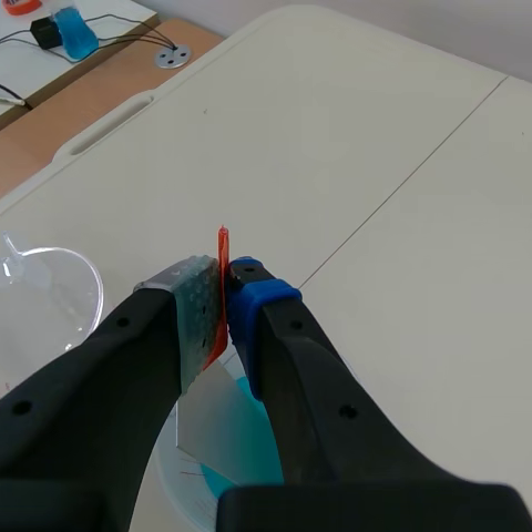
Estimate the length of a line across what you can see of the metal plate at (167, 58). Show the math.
Physical size ≈ 7.2 cm
Opposite edges: (155, 57), (190, 57)
Size in pixels = 190 - 155 = 35 px
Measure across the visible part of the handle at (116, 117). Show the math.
Physical size ≈ 12.6 cm
Opposite edges: (54, 161), (152, 93)
Size in pixels = √((152 - 54)² + (161 - 93)²) = 119 px
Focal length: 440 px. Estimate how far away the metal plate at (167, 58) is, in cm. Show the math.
Depth = focal length · physical size / size in pixels = 440 · 7.2 / 35 = 90.5 cm
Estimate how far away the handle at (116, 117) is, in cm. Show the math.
Depth = focal length · physical size / size in pixels = 440 · 12.6 / 119 = 46.6 cm
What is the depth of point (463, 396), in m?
0.26
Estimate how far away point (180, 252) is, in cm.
34.5
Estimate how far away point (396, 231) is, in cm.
32.8
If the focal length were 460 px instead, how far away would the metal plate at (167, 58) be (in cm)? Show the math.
Depth = focal length · physical size / size in pixels = 460 · 7.2 / 35 = 94.6 cm
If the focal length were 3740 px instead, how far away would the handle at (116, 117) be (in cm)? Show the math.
Depth = focal length · physical size / size in pixels = 3740 · 12.6 / 119 = 396.0 cm
